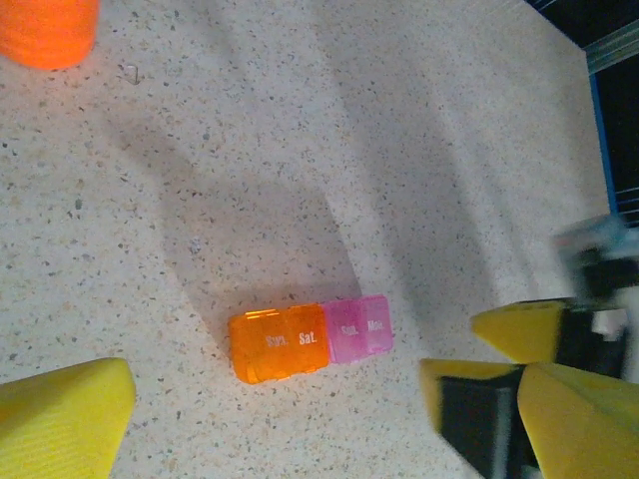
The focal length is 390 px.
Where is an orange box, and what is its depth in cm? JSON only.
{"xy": [276, 343], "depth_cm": 22.5}
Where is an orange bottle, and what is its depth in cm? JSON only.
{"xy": [45, 34], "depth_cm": 17.8}
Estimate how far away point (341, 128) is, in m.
0.317
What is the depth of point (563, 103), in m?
0.583
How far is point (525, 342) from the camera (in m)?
0.249
